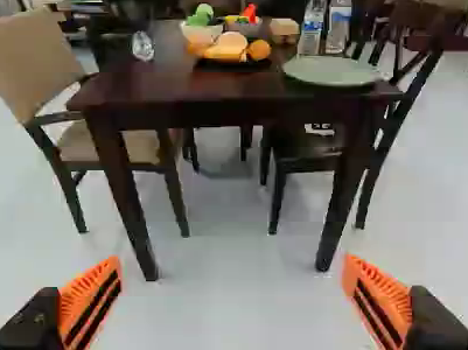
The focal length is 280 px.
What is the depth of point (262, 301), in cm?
101.7
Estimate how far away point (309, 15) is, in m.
0.753
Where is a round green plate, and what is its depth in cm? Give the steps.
Pixel: (315, 70)
Opposite edges: (284, 71), (378, 71)
Size in the image = 378 - 284 = 94 px
Physical size ≈ 25.1 cm
Distance from the camera = focal length * physical size / size in the image = 280 * 25.1 / 94 = 74.8 cm
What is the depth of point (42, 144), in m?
0.912
